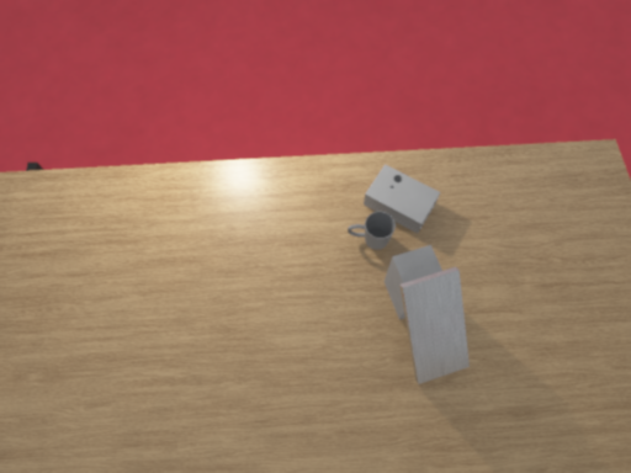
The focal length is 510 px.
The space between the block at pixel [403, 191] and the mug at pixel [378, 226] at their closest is 3.2 cm.
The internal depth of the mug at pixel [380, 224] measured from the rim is 7.7 cm.
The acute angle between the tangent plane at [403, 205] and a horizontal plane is 1°.
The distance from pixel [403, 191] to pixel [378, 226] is 10.4 cm.
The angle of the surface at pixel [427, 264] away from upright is 90°.
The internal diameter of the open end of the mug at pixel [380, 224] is 6.8 cm.
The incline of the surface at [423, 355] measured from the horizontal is 49°.
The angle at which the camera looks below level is 65°.
